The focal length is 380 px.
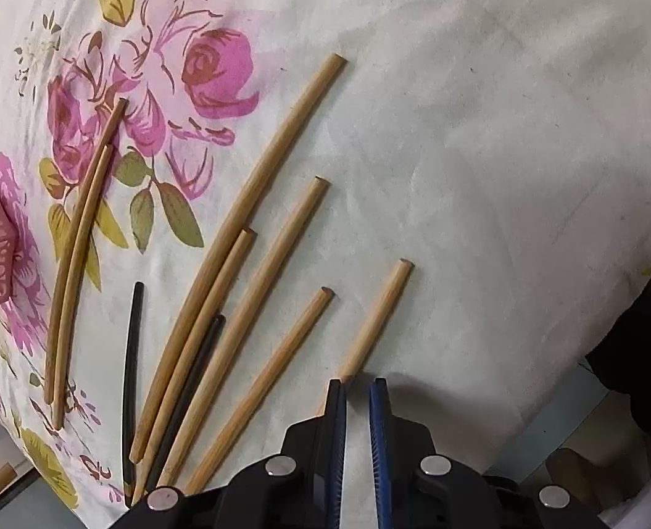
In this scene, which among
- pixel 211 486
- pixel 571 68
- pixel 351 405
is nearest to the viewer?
pixel 571 68

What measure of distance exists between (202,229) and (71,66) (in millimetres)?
128

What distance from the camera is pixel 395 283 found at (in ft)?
0.374

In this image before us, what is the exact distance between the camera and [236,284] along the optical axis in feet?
0.445

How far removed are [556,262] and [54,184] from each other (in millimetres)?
234

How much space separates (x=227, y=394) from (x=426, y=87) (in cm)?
13.7

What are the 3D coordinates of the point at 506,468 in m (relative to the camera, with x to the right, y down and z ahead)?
(0.258, 0.292, 0.446)

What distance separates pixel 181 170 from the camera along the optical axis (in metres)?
0.135

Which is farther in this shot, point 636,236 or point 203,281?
point 203,281

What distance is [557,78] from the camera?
0.082 metres

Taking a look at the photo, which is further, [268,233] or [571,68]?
[268,233]

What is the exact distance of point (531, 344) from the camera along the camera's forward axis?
10.2 cm

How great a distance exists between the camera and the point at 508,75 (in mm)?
87

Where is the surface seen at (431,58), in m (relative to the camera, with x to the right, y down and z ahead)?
(0.029, -0.059, 0.094)

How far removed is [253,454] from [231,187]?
11.6cm

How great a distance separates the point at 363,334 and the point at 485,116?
7.7 cm

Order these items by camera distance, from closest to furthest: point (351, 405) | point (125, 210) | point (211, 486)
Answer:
1. point (351, 405)
2. point (125, 210)
3. point (211, 486)

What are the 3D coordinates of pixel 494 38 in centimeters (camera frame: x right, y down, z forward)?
(4.5, -6.5, 8.5)

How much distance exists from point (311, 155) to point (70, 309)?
0.546 ft

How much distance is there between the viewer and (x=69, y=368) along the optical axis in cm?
20.5

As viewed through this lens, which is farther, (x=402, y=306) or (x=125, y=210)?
(x=125, y=210)

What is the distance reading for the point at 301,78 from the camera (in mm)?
110

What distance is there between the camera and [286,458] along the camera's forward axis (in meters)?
0.077
